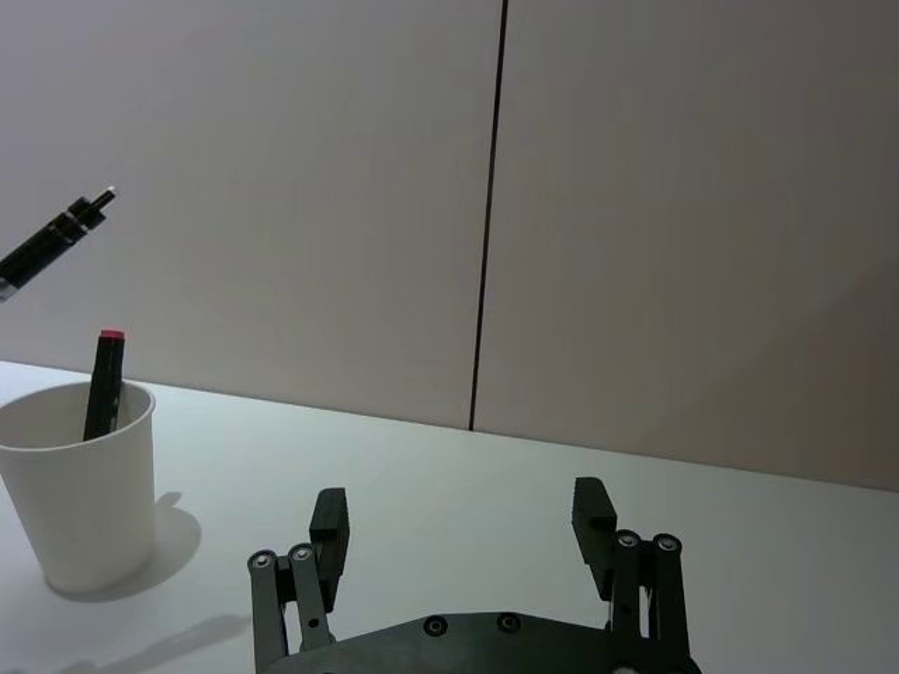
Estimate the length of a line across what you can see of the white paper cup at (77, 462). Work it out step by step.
Actual span: about 13.2 cm
Edge pixels: (77, 384), (77, 591)
Apparent span = 591 - 384 = 207 px
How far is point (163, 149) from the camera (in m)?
0.527
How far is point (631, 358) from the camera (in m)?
0.497
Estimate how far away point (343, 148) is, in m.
0.491
